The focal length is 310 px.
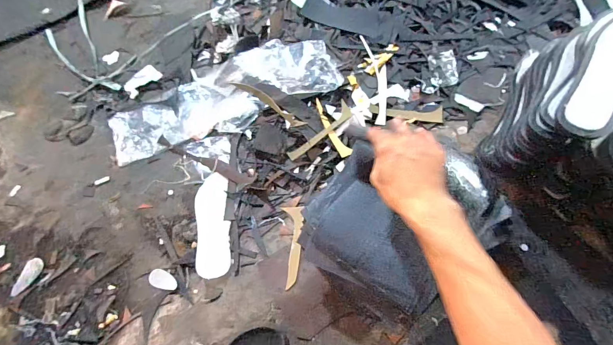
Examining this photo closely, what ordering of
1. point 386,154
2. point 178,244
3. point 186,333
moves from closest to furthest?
point 386,154 < point 186,333 < point 178,244

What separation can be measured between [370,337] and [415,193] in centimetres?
31.5

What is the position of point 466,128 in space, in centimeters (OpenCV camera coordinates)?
(34.5, -9.6, 65.0)

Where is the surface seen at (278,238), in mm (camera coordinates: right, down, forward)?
(-57, 133, 629)

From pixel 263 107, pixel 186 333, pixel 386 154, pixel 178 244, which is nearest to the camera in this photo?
pixel 386 154

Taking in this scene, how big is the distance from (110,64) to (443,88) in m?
0.830

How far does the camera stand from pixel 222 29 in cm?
78.1

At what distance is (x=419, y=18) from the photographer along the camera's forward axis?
737mm

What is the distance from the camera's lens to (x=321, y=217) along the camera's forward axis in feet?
1.540

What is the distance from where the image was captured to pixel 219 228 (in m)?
0.644

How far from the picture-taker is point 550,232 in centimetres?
52.8

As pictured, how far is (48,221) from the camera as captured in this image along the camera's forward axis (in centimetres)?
67.1

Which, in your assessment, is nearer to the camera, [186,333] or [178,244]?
[186,333]

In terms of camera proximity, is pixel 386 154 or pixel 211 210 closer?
pixel 386 154

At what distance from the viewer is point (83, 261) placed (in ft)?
2.110

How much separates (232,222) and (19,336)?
0.431m

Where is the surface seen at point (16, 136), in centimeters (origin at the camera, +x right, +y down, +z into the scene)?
(-68.8, -8.7, 74.4)

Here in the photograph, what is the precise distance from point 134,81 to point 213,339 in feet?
2.035

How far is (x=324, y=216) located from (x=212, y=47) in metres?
0.550

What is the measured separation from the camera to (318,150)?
0.687 meters

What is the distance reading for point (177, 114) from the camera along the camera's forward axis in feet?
2.420

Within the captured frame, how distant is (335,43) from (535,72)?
42.7 centimetres
